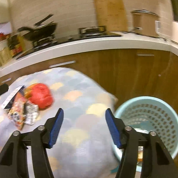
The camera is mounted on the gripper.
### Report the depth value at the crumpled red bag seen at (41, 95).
23.6 cm.

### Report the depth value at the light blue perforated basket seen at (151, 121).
31.6 cm.

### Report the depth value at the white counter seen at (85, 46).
39.4 cm.

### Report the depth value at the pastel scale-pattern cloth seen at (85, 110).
23.0 cm.

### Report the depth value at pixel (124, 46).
40.1 cm.

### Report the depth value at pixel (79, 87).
30.1 cm.

